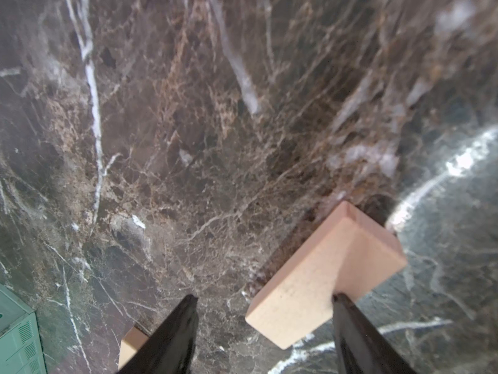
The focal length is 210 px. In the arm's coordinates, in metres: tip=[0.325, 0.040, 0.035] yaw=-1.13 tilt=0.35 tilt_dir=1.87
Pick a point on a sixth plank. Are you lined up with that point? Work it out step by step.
Sixth plank: pixel (323, 275)
Where the gripper would land: (273, 287)
Gap right in the image ≈ 0.022 m
Gap up in the image ≈ 0.015 m
Image right, in the arm's axes = (cos(yaw), sin(yaw)) = (cos(-1.13), sin(-1.13)) = (0.427, -0.904)
Image up, in the arm's axes = (-sin(yaw), cos(yaw)) = (0.904, 0.427)
Move = gap right * image right + gap up * image up = 0.022 * (0.427, -0.904) + 0.015 * (0.904, 0.427) = (0.023, -0.013) m
New position = tip + move = (0.325, 0.040) + (0.023, -0.013) = (0.348, 0.027) m
Distance to move = sqrt(0.023^2 + (-0.013)^2) = 0.026 m
Lined up (within 0.02 m)? 0.026 >= 0.02, so no
